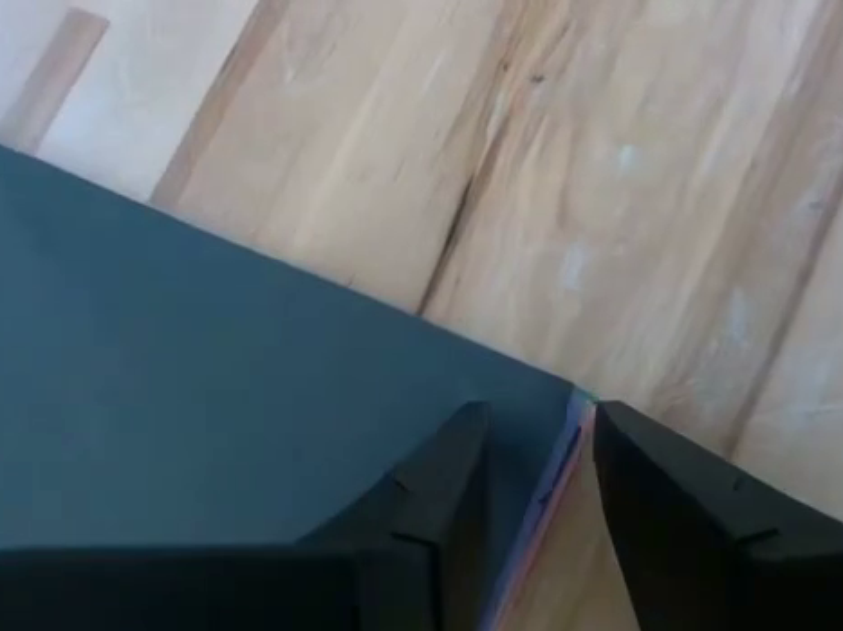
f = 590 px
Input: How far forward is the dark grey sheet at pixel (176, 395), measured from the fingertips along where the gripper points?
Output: That'd be 1.9 cm.
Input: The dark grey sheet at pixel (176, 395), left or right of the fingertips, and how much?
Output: Looks like 8.2 cm left.
